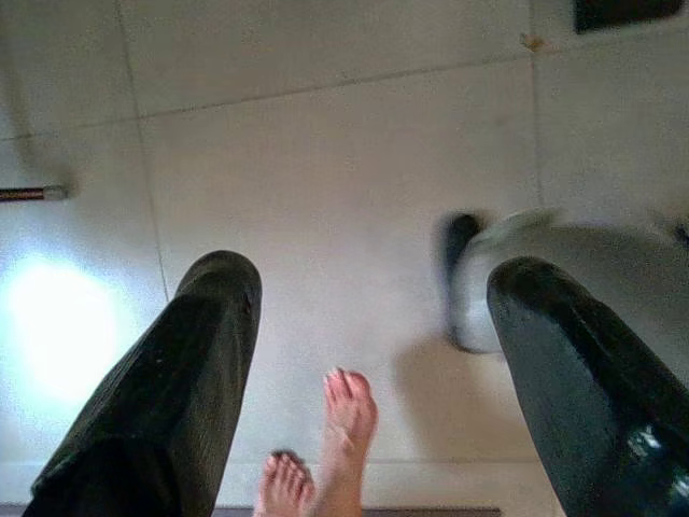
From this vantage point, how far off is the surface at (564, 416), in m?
0.07 m or so.

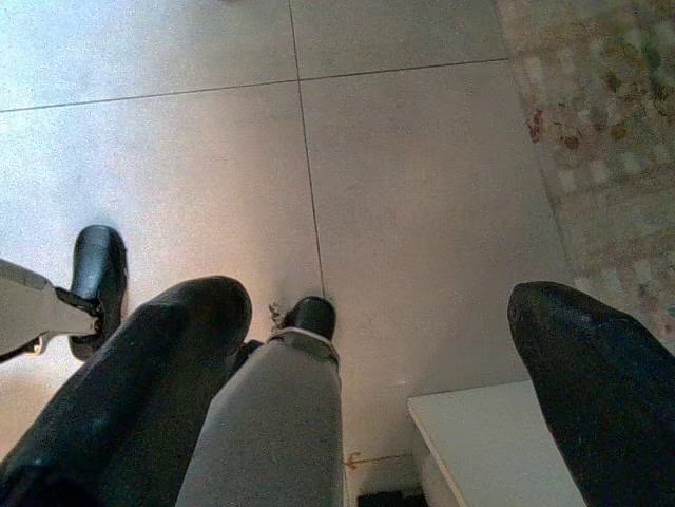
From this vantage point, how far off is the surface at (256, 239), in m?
0.59 m or so.

